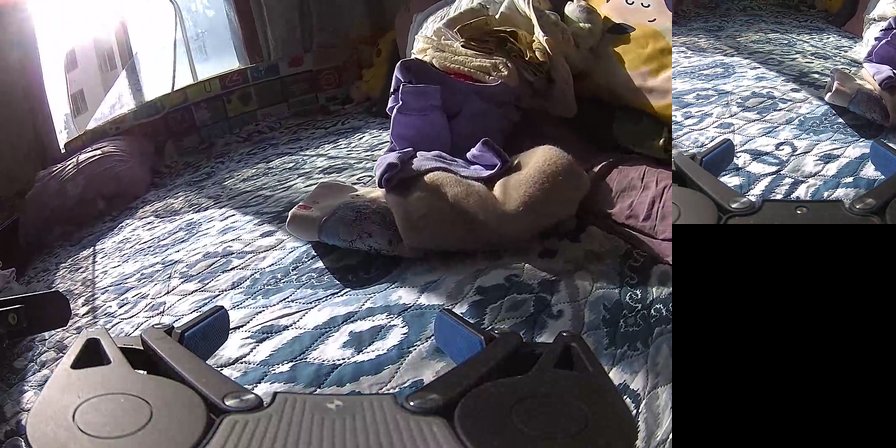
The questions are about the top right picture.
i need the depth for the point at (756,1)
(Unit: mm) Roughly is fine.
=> Roughly 1559 mm from the viewpoint.
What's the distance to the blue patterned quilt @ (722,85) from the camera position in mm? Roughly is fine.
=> That's 536 mm.
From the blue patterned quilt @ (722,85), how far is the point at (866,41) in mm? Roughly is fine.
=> Close to 657 mm.
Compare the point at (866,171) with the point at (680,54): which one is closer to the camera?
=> Looks like the point at (866,171).
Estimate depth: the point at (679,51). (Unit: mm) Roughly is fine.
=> Maybe 734 mm.
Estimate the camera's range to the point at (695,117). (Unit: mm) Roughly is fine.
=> It's roughly 415 mm from the lens.
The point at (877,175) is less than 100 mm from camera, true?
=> No
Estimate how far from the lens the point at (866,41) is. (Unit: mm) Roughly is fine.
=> That's 847 mm.
